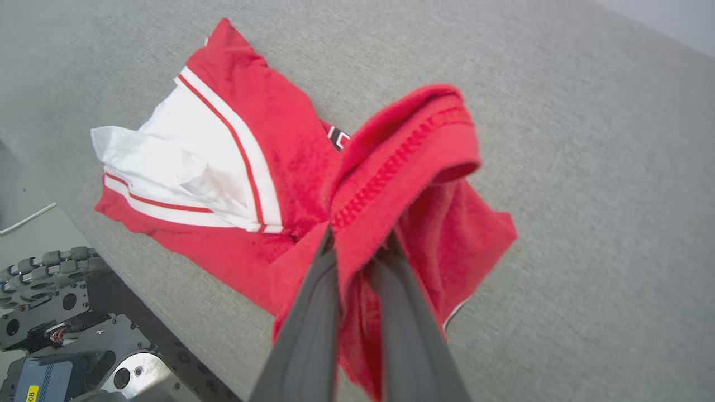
depth check: pixel (147, 84) vs pixel (249, 277), which is farther
Answer:
pixel (147, 84)
Depth of pixel (75, 198) from the viewer? [millimetres] No need to be exact. Number only.
Answer:
236
Which sits further from the lens, pixel (265, 229) or pixel (611, 111)?
Answer:
pixel (611, 111)
